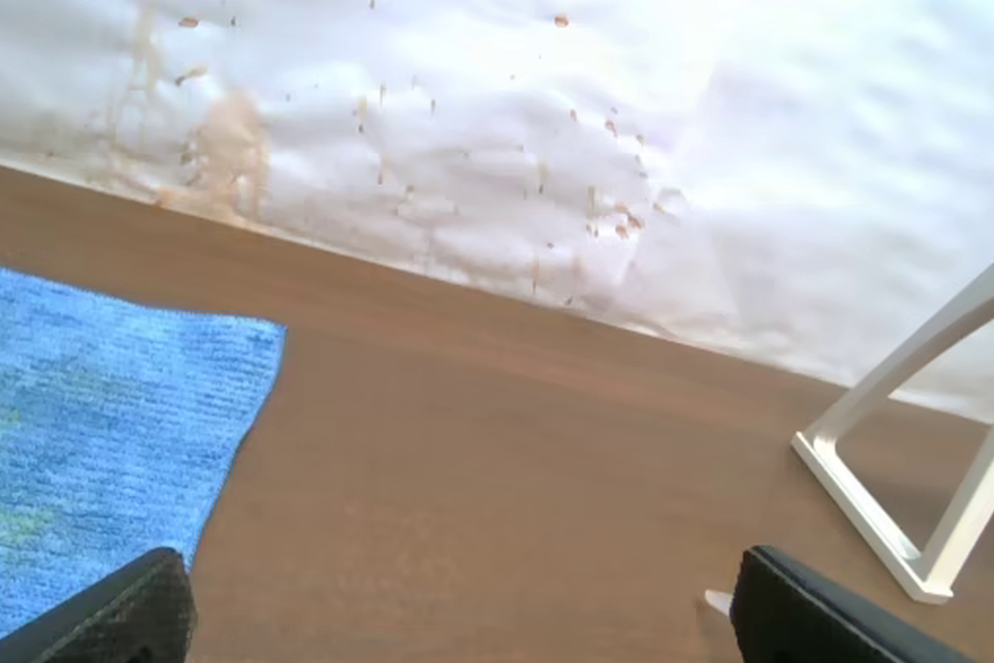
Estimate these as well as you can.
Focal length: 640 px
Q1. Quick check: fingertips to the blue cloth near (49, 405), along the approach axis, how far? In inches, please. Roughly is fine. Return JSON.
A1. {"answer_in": 7}

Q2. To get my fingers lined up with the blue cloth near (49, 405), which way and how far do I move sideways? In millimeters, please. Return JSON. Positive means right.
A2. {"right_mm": -213}

